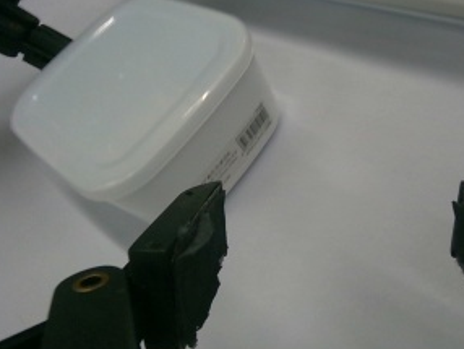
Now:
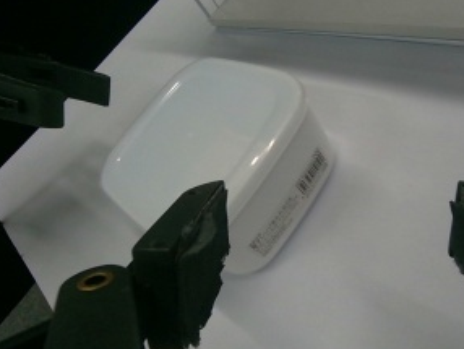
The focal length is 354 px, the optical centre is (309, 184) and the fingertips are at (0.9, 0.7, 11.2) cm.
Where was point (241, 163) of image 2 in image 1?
[170, 113]
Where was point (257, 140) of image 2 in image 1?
[191, 89]
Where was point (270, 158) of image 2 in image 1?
[205, 109]
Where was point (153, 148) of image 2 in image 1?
[76, 88]
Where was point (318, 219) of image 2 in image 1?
[258, 179]
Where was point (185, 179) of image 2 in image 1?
[111, 127]
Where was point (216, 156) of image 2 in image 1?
[146, 104]
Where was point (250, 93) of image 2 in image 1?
[190, 37]
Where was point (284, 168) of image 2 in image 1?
[222, 119]
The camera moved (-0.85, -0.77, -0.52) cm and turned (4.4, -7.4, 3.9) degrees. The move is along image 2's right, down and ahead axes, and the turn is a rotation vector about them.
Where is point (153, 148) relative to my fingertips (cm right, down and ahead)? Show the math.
Same point in image 1: (76, 88)
Lens distortion: small
Without the rotation = (76, 88) rotated by (-4.4, 7.4, -3.9) degrees = (135, 135)
Shift in x = 135 - 153 = -18 px
Pixels from centre = 135 - 309 = -174 px
Depth = (focal length * move right - pixels from centre * move ahead) / shift = (354 * (-0.85) - (-174) * (-0.52)) / (-18) = (-300.9 - 90.48) / (-18) = -391.38 / (-18) = 21.7 cm
Right of the camera = (x - centre x) * depth / focal length = (153 - 309) * 21.7 / 354 = -9.6 cm
Down from the camera = (y - centre y) * depth / focal length = (148 - 184) * 21.7 / 354 = -2.2 cm
Offset = (right, down, depth) - fingertips = (-9.6, -2.2, 21.7) - (0.9, 0.7, 11.2) = (-10.5, -2.9, 10.5) cm
Between the fingers? no
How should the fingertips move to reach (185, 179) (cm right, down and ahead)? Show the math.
Same point in image 1: (111, 127)
Lens distortion: small
Without the rotation = (111, 127) rotated by (-4.4, 7.4, -3.9) degrees = (166, 168)
Shift in x = 166 - 185 = -19 px
Pixels from centre = 166 - 309 = -143 px
Depth = (focal length * move right - pixels from centre * move ahead) / shift = (354 * (-0.85) - (-143) * (-0.52)) / (-19) = (-300.9 - 74.36) / (-19) = -375.26 / (-19) = 19.8 cm
Right of the camera = (x - centre x) * depth / focal length = (185 - 309) * 19.8 / 354 = -6.9 cm
Down from the camera = (y - centre y) * depth / focal length = (179 - 184) * 19.8 / 354 = -0.3 cm
Offset = (right, down, depth) - fingertips = (-6.9, -0.3, 19.8) - (0.9, 0.7, 11.2) = (-7.8, -1.0, 8.6) cm
Between the fingers? no
